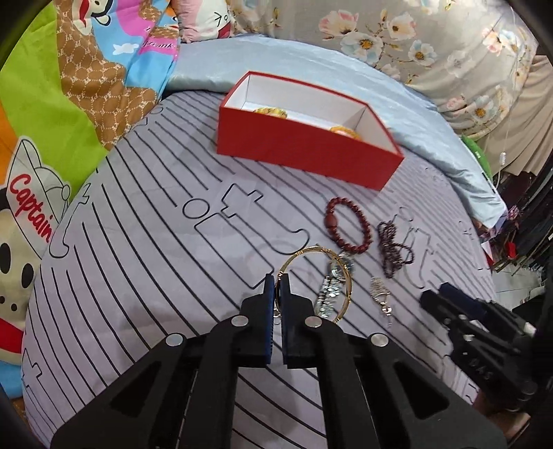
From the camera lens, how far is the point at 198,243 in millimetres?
173

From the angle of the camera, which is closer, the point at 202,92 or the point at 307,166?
the point at 307,166

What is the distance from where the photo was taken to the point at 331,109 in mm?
351

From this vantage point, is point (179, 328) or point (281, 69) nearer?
point (179, 328)

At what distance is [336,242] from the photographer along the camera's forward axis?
20.7 centimetres

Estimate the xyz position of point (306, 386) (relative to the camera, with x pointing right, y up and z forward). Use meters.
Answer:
(0.023, -0.123, 0.126)

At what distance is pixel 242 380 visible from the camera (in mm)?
121

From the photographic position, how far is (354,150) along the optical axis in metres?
0.225

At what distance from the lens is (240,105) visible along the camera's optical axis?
1.022 feet

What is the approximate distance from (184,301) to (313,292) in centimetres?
10.6

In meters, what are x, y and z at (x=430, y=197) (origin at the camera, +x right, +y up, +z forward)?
(0.277, 0.048, 0.309)

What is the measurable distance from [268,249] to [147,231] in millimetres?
112

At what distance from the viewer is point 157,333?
124 mm

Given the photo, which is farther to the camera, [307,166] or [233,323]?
[307,166]

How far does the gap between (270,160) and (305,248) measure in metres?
0.120

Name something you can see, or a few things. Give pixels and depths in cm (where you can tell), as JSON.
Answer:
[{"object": "open red box", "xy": [294, 152], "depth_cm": 23.7}, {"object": "gold bangle", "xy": [312, 249]}, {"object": "red bead bracelet", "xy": [331, 219]}, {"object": "silver watch", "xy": [331, 292], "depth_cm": 17.6}, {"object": "silver pendant", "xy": [378, 288], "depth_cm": 18.8}, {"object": "dark bead strand", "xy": [392, 247]}]

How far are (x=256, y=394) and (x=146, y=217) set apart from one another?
0.581 ft

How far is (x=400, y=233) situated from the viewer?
0.775 ft
